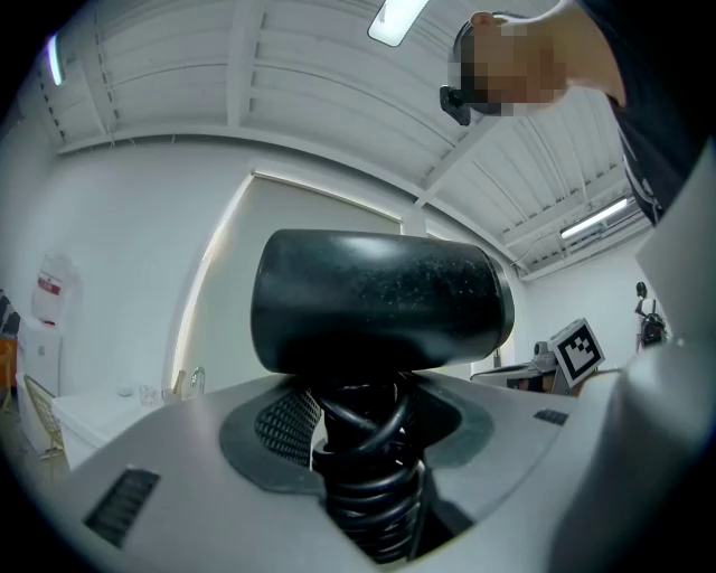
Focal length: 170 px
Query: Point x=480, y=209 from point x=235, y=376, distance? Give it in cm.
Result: 318 cm
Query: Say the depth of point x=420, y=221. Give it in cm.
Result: 178 cm
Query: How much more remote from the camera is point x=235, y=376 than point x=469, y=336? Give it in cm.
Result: 73 cm
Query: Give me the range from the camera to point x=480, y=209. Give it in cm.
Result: 198 cm
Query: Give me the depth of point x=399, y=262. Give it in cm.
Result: 8 cm
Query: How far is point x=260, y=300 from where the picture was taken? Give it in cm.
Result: 7 cm
